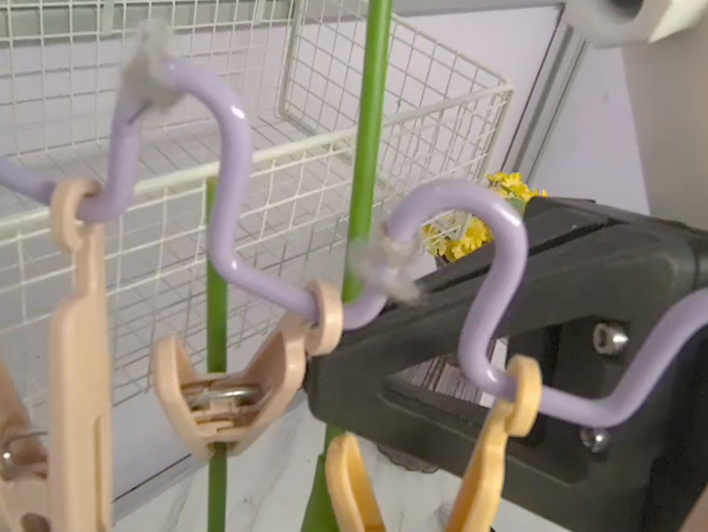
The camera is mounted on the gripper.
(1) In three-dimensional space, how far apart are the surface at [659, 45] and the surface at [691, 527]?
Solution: 98 mm
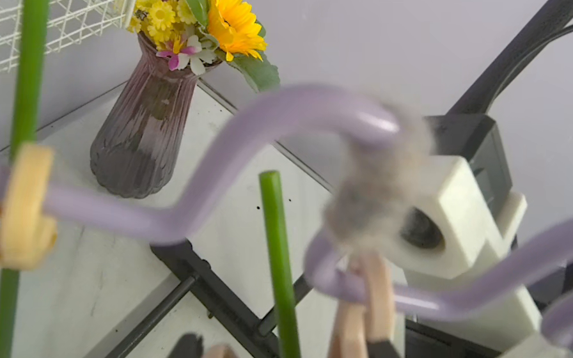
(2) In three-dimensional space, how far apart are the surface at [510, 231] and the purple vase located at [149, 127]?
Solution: 416 mm
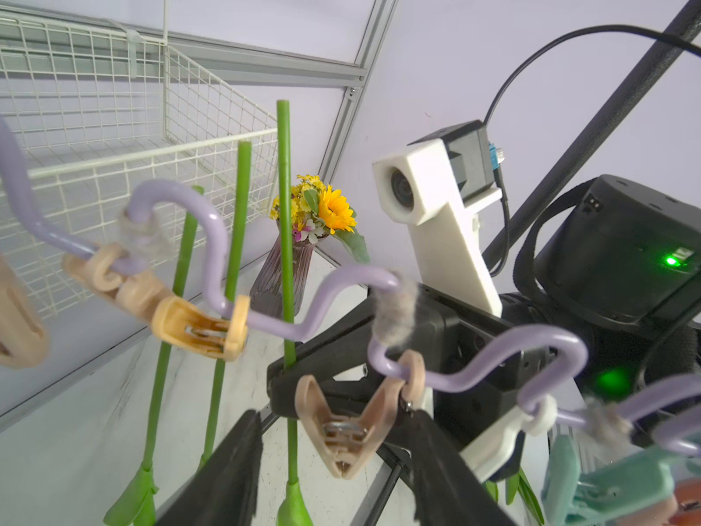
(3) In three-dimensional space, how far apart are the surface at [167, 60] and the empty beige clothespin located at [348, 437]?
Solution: 320 mm
